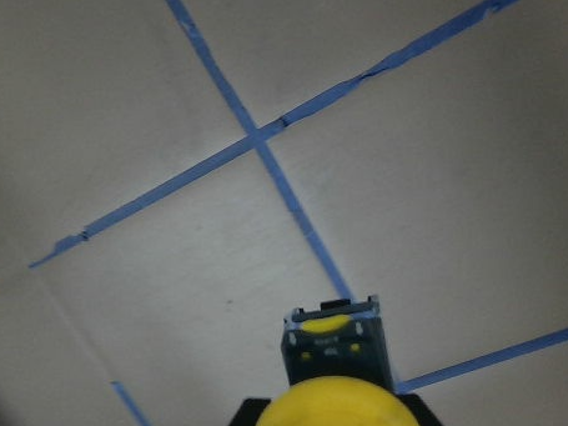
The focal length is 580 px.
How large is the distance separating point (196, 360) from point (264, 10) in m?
0.310

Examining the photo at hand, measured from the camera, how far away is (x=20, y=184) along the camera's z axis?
19.48 inches

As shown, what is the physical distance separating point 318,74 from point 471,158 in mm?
122

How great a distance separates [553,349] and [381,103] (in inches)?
9.25

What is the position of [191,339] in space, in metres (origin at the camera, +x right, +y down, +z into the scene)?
(-0.083, 0.113, 0.520)

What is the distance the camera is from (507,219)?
41.8 cm

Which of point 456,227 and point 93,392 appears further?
point 93,392

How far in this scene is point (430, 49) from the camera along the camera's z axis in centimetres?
38.5

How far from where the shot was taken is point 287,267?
0.472 metres

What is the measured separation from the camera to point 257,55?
41.0cm

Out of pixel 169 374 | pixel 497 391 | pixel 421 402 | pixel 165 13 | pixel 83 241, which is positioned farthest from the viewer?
pixel 169 374

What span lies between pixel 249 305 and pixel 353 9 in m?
0.251

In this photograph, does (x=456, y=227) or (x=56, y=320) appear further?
(x=56, y=320)

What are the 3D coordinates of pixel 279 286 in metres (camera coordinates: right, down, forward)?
(-0.004, 0.061, 0.480)

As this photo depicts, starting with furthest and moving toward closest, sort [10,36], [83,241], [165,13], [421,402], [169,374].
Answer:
[169,374], [83,241], [10,36], [165,13], [421,402]

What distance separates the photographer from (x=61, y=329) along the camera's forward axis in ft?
1.801

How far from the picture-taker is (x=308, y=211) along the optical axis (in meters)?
0.449

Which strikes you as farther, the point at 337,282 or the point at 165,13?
the point at 337,282

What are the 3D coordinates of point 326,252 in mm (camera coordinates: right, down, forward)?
(34, 32, 460)

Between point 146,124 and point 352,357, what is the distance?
0.332 metres

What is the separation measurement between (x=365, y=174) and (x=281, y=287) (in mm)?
122

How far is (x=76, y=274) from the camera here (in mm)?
520

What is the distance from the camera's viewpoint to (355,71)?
0.401m
